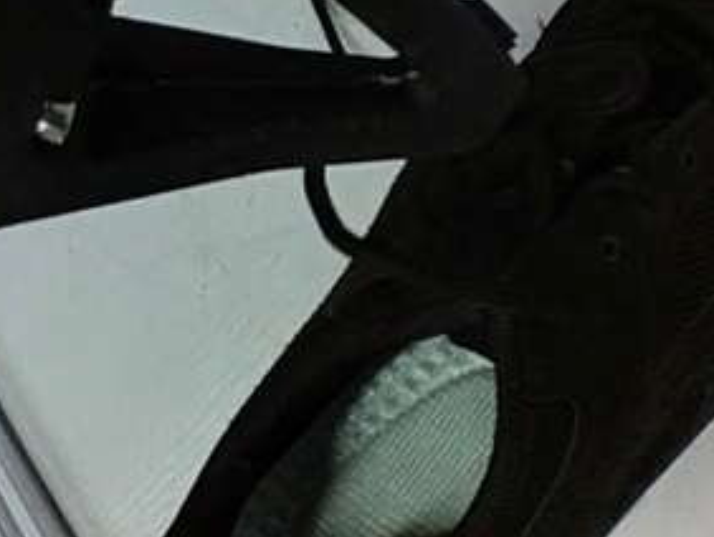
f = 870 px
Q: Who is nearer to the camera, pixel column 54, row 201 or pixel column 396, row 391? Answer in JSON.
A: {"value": "pixel column 54, row 201"}
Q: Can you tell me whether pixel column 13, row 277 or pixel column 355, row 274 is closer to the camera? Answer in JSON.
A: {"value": "pixel column 355, row 274"}
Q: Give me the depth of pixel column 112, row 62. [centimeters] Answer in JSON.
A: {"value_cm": 11.4}
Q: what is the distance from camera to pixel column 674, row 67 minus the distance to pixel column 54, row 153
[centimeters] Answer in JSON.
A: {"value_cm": 7.8}
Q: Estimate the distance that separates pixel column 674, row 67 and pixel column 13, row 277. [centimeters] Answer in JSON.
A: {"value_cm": 27.3}
